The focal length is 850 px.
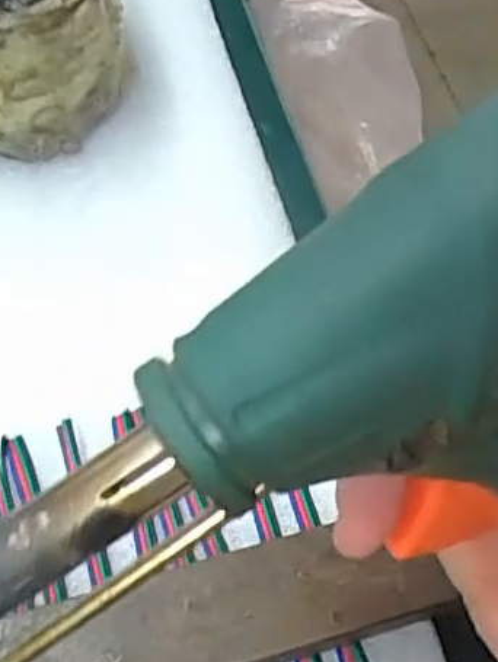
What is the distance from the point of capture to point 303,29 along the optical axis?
0.663m

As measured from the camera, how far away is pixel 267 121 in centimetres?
34.3

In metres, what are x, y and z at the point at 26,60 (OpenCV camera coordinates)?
(-0.072, -0.087, 0.286)

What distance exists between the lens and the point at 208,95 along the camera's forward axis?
34.0 cm

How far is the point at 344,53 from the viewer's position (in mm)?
685

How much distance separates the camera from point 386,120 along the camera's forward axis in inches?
29.65

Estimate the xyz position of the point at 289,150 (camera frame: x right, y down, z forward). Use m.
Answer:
(0.016, -0.070, 0.339)

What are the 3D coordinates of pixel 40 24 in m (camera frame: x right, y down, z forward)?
(-0.066, -0.096, 0.278)

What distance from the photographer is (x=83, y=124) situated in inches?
12.60

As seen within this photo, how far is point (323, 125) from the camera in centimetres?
73.1

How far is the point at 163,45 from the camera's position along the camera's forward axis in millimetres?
350

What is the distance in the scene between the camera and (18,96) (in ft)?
0.974
